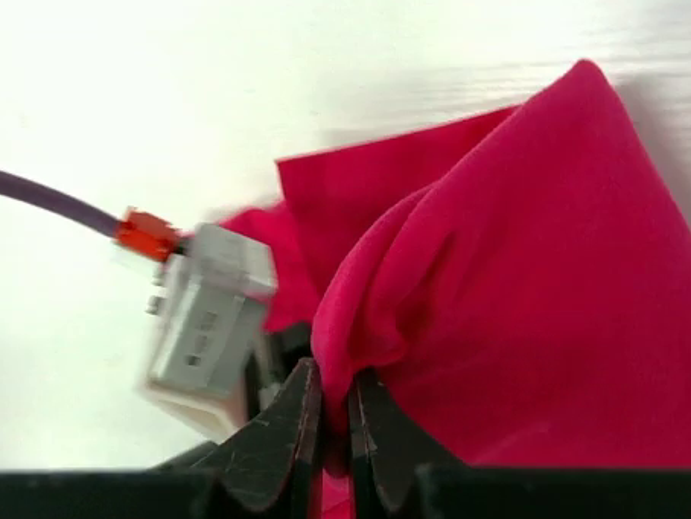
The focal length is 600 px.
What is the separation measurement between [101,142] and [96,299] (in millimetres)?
116

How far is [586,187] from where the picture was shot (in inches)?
7.76

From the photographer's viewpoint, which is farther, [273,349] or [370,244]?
[273,349]

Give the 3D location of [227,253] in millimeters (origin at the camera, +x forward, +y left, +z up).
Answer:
(180, 35, 2)

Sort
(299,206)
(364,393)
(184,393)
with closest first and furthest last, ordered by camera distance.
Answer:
(364,393), (184,393), (299,206)

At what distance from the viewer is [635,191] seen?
201 mm

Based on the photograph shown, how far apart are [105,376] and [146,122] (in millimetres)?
200

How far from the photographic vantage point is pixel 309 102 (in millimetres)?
307

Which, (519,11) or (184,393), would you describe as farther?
(519,11)

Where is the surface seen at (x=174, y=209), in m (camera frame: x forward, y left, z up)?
(0.376, 0.107, 0.031)

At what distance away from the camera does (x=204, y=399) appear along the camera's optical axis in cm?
18.0

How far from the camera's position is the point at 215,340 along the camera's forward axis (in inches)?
6.99

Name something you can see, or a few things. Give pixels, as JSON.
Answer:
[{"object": "shirt", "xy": [569, 317]}]

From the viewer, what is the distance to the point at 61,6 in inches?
15.94

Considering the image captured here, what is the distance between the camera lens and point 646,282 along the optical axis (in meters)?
0.200

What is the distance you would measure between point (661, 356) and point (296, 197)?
176mm

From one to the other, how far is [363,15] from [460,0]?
0.158 feet

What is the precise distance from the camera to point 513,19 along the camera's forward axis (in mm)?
246
